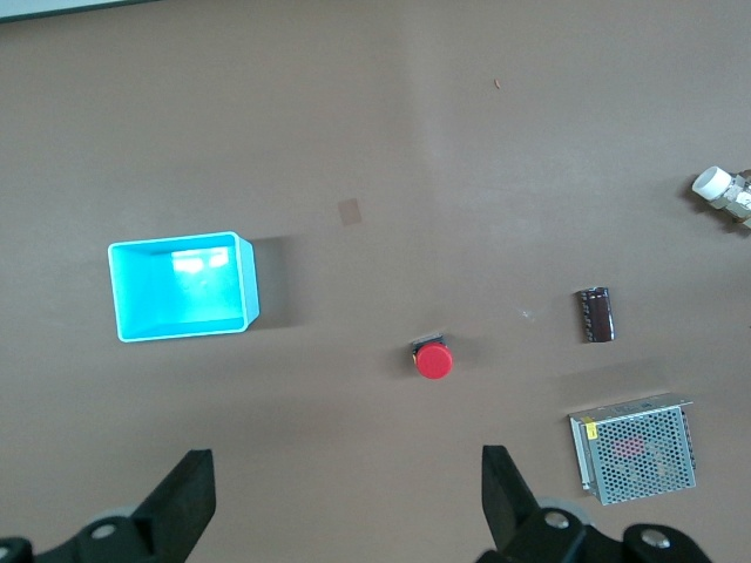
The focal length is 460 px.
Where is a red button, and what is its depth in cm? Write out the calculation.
Location: (434, 360)
Opposite edges: (414, 360), (452, 360)
Size in the image = 452 - 414 = 38 px
Actual size ≈ 4.0 cm
Depth = focal length · actual size / size in the image = 460 · 4.0 / 38 = 48.4 cm
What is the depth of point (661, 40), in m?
0.531
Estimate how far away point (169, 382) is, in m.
0.568
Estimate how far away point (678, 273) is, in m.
0.543
